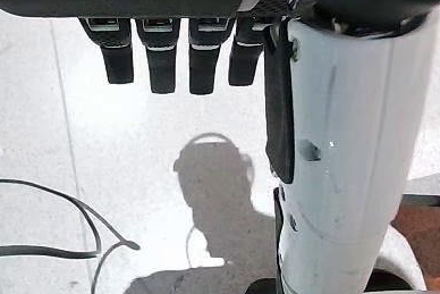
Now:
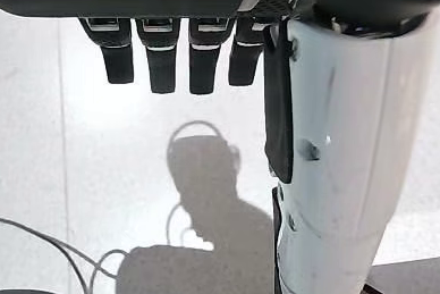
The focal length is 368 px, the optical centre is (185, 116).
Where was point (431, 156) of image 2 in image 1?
[434, 73]
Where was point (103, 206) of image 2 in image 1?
[110, 160]
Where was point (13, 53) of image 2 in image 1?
[5, 28]
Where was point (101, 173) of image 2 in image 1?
[105, 129]
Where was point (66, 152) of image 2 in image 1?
[67, 114]
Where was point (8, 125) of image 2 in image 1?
[7, 96]
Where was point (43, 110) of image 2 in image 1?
[41, 78]
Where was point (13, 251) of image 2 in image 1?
[23, 215]
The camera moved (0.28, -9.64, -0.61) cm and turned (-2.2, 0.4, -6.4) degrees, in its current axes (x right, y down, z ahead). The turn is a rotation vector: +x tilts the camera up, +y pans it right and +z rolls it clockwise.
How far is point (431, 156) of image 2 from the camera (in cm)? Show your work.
Same point in image 1: (434, 73)
Lens distortion: small
Without the rotation = (434, 73) rotated by (2.2, -0.4, 6.4) degrees = (435, 87)
Parallax in y = 87 − 156 = -69 px
Pixels from centre = 87 − 116 = -29 px
Depth = (focal length × move down − pixels from centre × move ahead) / parallax = (368 × (-9.64) − (-29) × (-0.61)) / (-69) = (-3547.52 − 17.69) / (-69) = -3565.21 / (-69) = 51.7 cm
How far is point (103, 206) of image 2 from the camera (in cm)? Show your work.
Same point in image 1: (110, 160)
Lens distortion: small
Without the rotation = (110, 160) rotated by (2.2, -0.4, 6.4) degrees = (104, 137)
Parallax in y = 137 − 206 = -69 px
Pixels from centre = 137 − 116 = 21 px
Depth = (focal length × move down − pixels from centre × move ahead) / parallax = (368 × (-9.64) − 21 × (-0.61)) / (-69) = (-3547.52 − (-12.81)) / (-69) = -3534.71 / (-69) = 51.2 cm
